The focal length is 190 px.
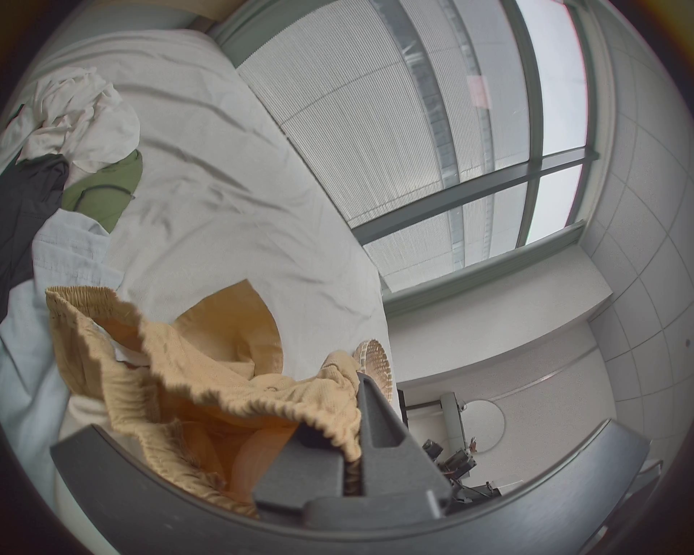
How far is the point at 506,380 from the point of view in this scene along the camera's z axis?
1648 millimetres

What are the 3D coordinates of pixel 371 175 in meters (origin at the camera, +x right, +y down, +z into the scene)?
(0.171, -0.683, 1.146)

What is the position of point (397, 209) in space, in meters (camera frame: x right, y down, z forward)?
(0.399, -0.528, 1.383)

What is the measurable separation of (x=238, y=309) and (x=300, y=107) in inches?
44.01

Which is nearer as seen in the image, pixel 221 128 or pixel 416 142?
pixel 221 128

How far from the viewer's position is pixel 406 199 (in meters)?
1.288

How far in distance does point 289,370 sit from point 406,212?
51.75 inches

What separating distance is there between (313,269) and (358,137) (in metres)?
0.885

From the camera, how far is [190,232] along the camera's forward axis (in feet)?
0.876

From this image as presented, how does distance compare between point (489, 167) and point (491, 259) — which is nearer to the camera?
point (489, 167)

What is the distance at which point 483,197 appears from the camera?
1.206m

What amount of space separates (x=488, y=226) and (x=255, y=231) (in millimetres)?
1837

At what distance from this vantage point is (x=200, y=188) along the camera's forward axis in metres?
0.301

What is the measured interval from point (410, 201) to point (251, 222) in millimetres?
1211

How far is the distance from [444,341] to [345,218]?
155.1 cm

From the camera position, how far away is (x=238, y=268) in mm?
349

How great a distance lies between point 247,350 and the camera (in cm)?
27.1

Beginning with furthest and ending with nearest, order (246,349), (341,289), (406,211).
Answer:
(406,211), (341,289), (246,349)

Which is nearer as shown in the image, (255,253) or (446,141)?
(255,253)

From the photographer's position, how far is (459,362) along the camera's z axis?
1573mm

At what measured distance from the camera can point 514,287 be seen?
5.324 ft

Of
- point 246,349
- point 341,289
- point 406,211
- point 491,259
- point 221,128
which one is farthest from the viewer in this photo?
point 491,259

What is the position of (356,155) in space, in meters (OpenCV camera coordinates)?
(0.063, -0.758, 1.037)
